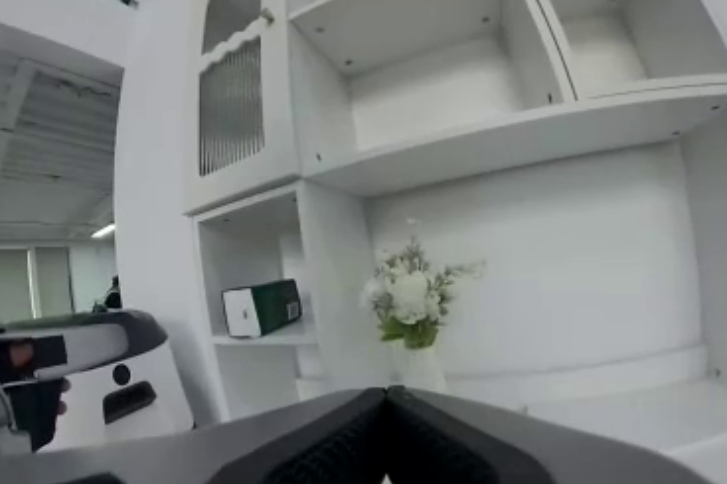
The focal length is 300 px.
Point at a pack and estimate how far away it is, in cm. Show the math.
Pixel: (259, 309)
Edges: (257, 285), (267, 334)
Apparent size = √((267 − 257)² + (334 − 285)²) = 50 px
True size ≈ 8.5 cm
Distance from the camera = focal length × true size / apparent size = 300 × 8.5 / 50 = 51.0 cm
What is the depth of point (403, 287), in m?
0.389
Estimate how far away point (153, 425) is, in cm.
61.4
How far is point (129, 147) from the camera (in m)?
1.081
